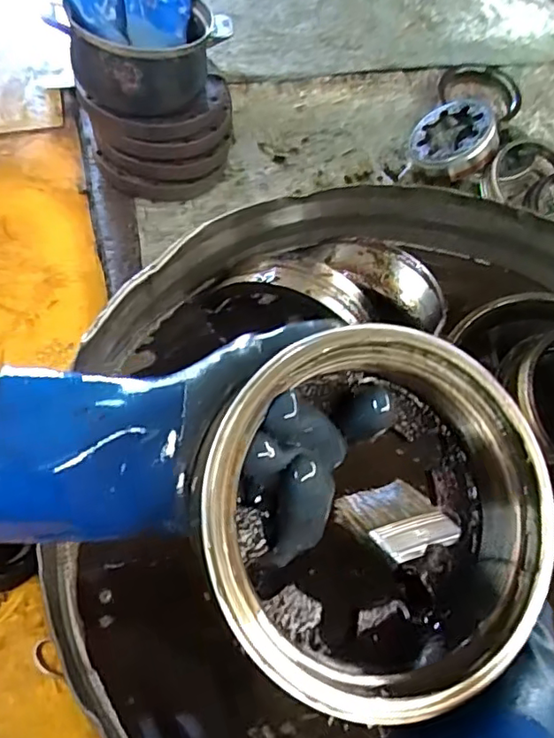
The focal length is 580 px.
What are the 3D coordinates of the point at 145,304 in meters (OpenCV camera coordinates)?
(-0.121, -0.059, 0.532)

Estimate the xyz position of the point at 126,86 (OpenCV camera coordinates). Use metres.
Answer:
(-0.228, -0.430, 0.883)

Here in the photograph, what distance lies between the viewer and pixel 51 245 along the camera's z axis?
1018 millimetres

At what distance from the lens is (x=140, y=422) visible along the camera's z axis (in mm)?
292

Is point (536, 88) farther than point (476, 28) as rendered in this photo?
No

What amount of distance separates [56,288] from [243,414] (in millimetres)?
840

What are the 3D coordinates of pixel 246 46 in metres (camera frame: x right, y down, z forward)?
(-0.068, -0.713, 1.284)

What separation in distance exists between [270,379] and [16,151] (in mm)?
1100

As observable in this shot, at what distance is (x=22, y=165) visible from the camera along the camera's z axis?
1.121m

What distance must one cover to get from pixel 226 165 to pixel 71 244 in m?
0.332

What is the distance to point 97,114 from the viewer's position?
36.93 inches

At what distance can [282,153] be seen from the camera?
1151 millimetres

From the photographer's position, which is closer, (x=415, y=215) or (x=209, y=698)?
(x=209, y=698)

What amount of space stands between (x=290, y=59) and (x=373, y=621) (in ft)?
4.247

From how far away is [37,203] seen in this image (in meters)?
1.080

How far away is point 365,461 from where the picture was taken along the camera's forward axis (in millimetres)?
513

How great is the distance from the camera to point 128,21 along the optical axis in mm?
912

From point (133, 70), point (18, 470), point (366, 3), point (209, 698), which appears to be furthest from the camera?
point (366, 3)

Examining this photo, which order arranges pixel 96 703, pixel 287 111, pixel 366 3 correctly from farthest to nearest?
pixel 366 3 → pixel 287 111 → pixel 96 703

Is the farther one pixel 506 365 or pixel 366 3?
pixel 366 3

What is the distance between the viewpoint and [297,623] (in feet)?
0.896

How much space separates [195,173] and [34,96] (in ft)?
1.417

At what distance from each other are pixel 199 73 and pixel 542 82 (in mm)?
751
